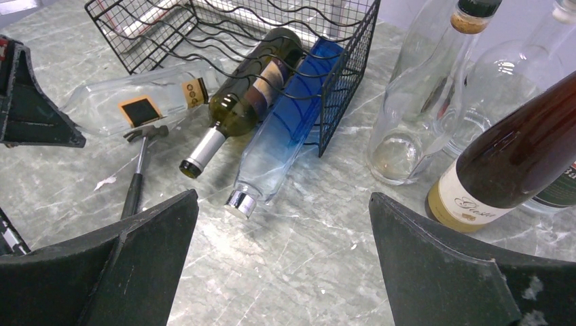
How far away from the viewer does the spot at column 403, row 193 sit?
I'd estimate 41.7 cm.
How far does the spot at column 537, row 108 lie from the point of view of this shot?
The spot at column 537, row 108 sits about 22.9 cm away.
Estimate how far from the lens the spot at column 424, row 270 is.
The camera is 8.6 cm from the spot at column 424, row 270.
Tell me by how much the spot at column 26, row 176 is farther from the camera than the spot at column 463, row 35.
It's 20.3 cm deeper.
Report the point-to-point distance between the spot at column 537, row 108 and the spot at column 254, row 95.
Best guess: 31.4 cm.
